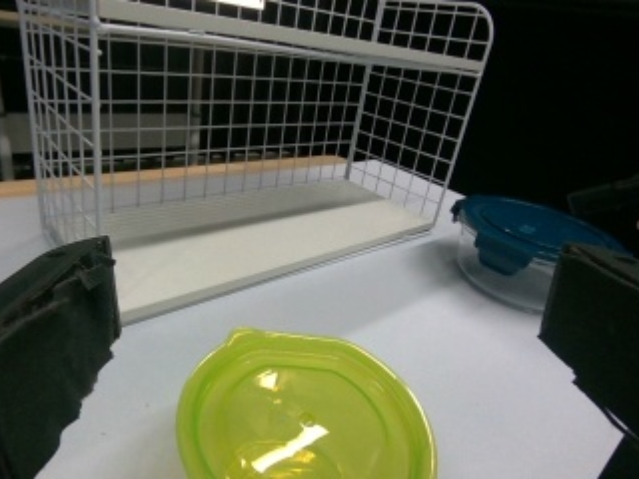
The bowl at (306,410) appears at a camera distance of 189 millimetres.
The estimated depth of pixel (132,386) from the camera is 243 millimetres.
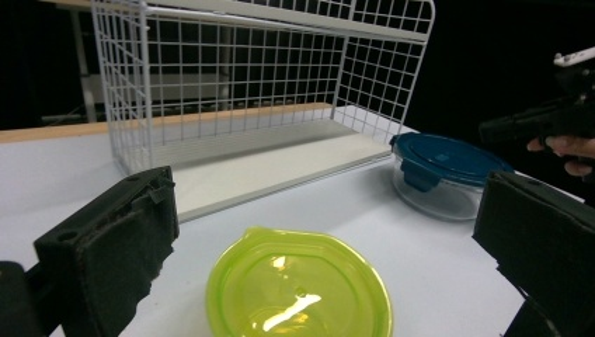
The yellow-green lid at (298,285) appears at a camera distance of 185 millimetres.
The estimated depth of pixel (190,264) from the camera is 252 millimetres.
